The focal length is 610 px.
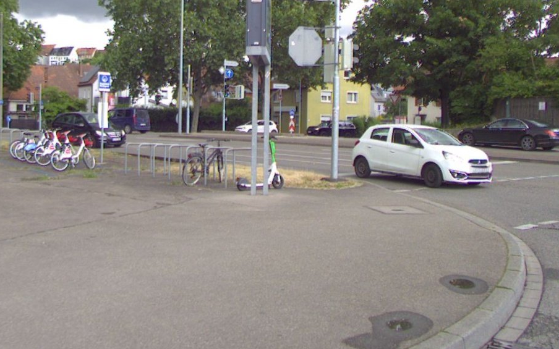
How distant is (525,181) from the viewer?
54.8 feet

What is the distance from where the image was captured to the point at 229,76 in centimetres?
5380

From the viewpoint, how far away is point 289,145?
28.3 meters

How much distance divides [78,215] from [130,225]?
1333 millimetres

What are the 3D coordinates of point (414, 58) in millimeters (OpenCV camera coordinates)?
(9453, -7957, 44969)

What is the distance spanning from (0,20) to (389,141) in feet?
177

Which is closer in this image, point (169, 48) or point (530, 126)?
point (530, 126)

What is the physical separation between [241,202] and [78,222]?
3.48m

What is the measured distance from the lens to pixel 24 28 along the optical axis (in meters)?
62.0

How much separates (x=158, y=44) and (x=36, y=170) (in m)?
39.0

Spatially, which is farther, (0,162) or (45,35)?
(45,35)

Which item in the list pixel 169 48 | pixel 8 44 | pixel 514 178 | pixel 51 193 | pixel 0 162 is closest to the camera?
pixel 51 193

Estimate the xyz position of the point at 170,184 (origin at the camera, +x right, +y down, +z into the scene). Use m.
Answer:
(-2.51, 0.23, 13.92)

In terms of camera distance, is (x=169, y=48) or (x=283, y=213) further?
(x=169, y=48)

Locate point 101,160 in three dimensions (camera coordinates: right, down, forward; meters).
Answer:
(-6.11, -0.43, 20.51)

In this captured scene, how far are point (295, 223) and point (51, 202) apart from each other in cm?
440

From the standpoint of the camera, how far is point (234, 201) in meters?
11.3

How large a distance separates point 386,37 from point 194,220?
37.5 m

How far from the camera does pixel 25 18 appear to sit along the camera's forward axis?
6239 centimetres

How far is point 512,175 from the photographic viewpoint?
59.6 ft

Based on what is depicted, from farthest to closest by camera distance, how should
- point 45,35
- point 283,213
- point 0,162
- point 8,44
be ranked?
point 45,35, point 8,44, point 0,162, point 283,213

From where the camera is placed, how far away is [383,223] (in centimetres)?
923

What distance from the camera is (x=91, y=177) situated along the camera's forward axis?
51.5 feet
